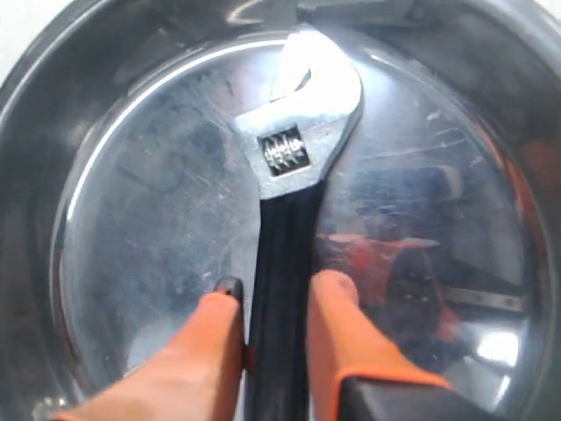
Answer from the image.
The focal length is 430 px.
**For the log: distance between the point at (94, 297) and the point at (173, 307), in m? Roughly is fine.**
0.04

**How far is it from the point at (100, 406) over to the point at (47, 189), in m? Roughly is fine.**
0.15

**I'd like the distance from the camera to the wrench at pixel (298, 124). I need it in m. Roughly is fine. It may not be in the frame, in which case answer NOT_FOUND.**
0.16

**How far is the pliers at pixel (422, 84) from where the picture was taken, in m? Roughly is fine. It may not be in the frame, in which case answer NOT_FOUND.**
NOT_FOUND

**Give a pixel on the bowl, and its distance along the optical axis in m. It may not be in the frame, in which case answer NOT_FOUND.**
(132, 192), 0.18 meters

